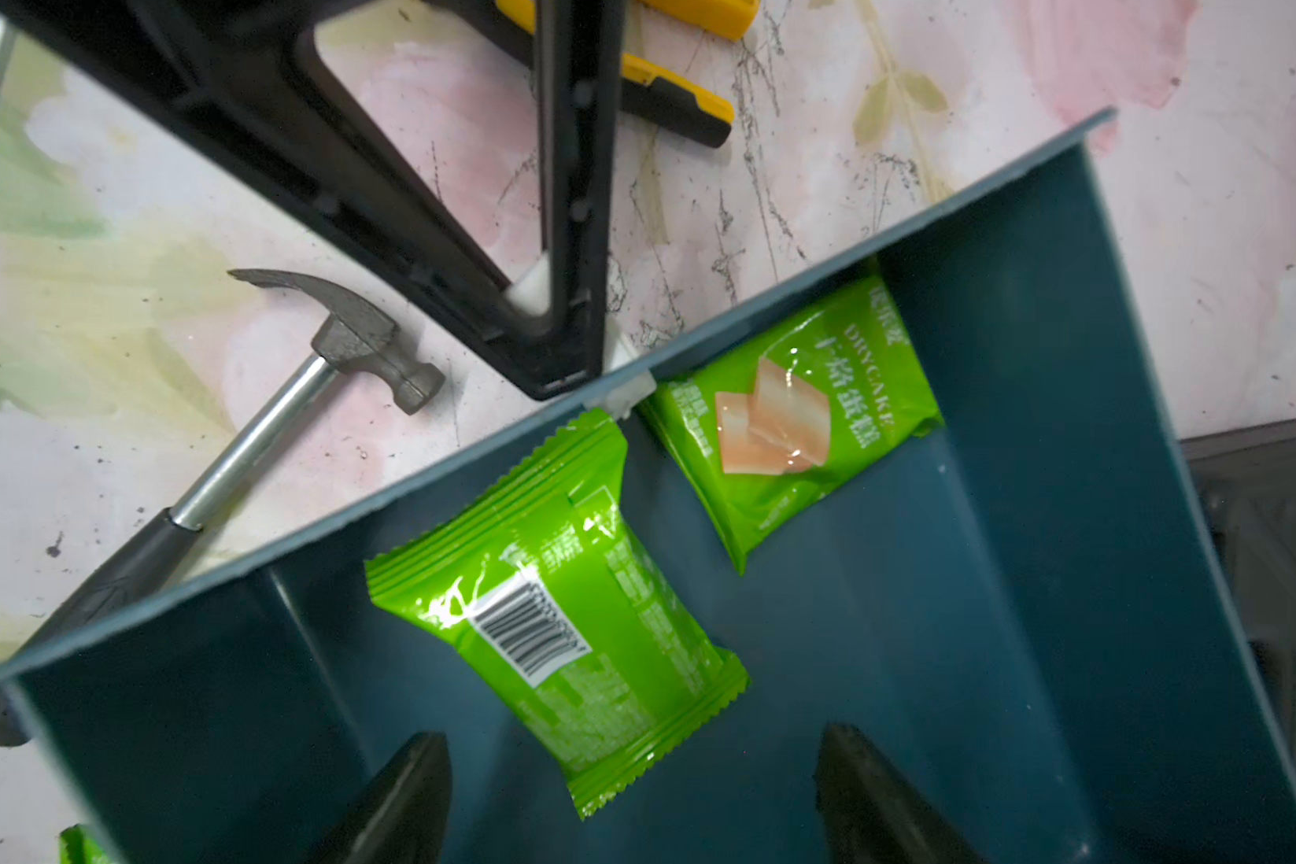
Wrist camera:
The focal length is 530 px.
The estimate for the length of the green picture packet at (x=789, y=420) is 3 inches.
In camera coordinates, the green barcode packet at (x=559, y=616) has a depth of 4 inches.
